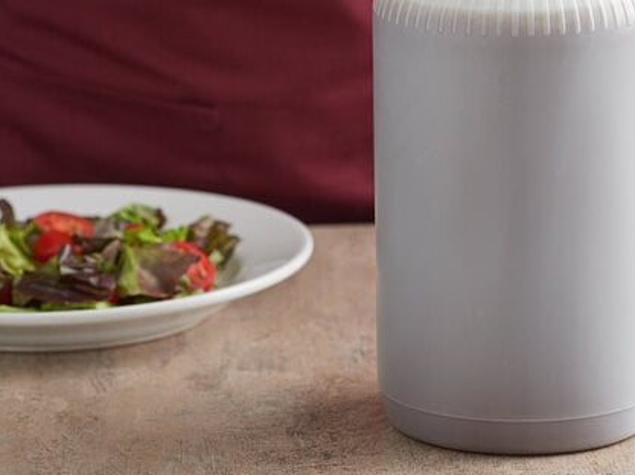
From where the camera stands, is the tomato slice at column 64, row 224 or the condiment pump dispenser closer? Answer: the condiment pump dispenser
Looking at this photo, what's the depth of the surface at column 634, row 288? Answer: 1.21 meters
Which is the far one, the surface at column 79, row 341 or the surface at column 466, row 57? Answer: the surface at column 79, row 341
What's the z-distance of the surface at column 576, row 352 from the camera? Answer: 1.20 meters
Using depth, how far is the tomato slice at column 64, row 224 from the surface at column 79, row 341? Answer: 0.10 meters
How far would I have to move to get from the condiment pump dispenser at column 518, row 143 to the surface at column 576, row 352 in a straight line? Answer: 0.11 meters
